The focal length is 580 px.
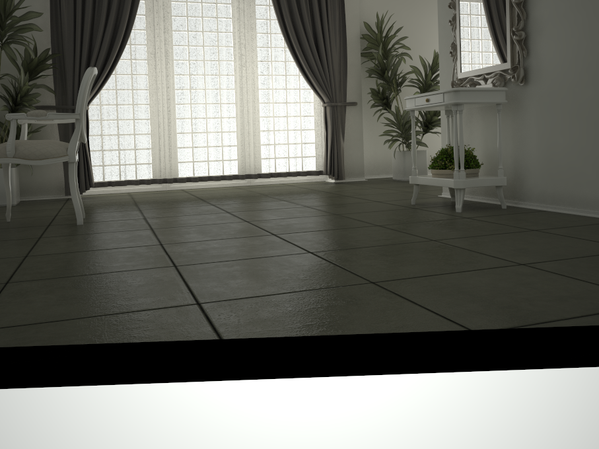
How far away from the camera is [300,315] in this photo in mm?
1653

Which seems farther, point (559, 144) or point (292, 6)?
point (292, 6)

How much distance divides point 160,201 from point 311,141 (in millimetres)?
2227

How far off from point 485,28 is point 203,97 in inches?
134

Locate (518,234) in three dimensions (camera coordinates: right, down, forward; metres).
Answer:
(1.06, 0.05, 2.84)

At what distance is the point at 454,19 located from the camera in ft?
14.2

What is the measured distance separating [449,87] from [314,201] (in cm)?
144

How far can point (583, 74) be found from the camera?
131 inches

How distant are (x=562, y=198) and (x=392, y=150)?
4.17 metres

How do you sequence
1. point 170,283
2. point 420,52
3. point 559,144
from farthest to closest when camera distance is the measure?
point 420,52
point 559,144
point 170,283

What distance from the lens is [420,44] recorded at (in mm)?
7613

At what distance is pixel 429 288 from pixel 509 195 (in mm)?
2452

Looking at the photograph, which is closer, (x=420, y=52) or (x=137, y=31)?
(x=137, y=31)

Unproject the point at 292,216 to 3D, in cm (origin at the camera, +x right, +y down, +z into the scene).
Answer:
(-5, -5, 387)

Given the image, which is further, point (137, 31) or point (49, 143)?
point (137, 31)

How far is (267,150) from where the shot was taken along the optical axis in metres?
6.70

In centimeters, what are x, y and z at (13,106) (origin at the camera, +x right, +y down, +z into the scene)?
(-265, -109, 533)

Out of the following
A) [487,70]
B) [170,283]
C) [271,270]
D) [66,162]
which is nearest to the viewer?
[170,283]

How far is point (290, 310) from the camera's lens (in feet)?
5.62

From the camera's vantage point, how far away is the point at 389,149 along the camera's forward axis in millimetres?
7646

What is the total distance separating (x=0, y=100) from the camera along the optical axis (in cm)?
586

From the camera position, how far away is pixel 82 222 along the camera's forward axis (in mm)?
3861

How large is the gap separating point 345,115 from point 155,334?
5663mm
